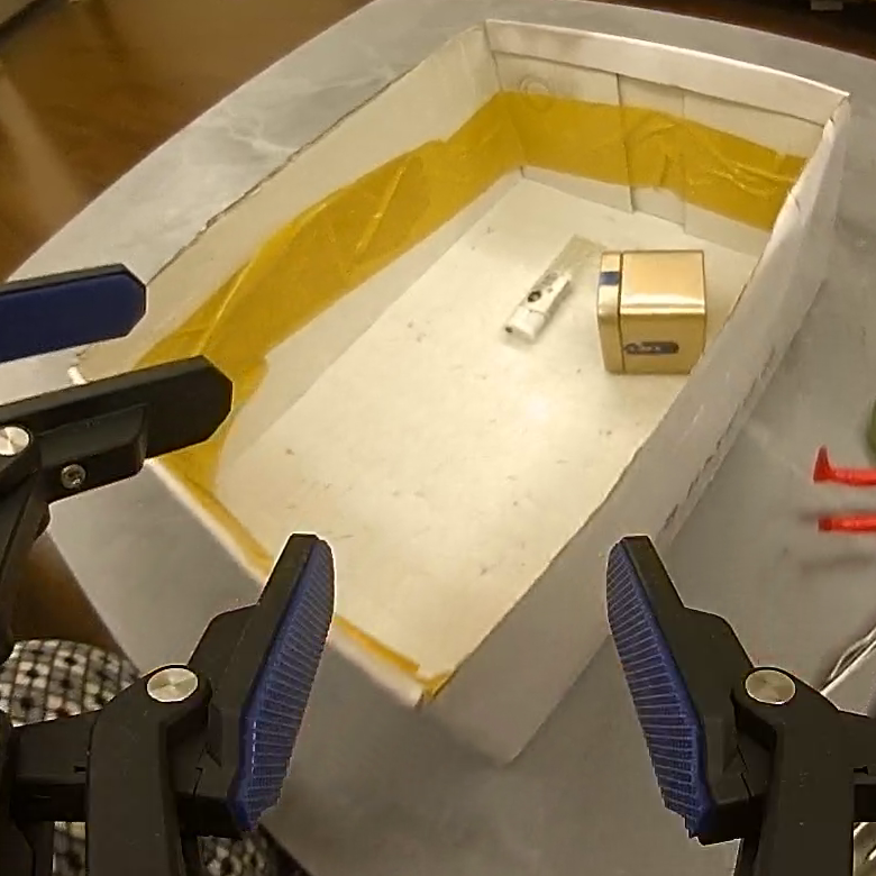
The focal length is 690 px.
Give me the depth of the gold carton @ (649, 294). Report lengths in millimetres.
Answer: 315 millimetres
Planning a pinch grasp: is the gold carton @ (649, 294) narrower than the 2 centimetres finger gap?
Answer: no
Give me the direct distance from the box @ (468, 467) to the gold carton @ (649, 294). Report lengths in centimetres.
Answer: 12.0 centimetres
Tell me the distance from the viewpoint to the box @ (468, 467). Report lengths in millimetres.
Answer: 337 millimetres
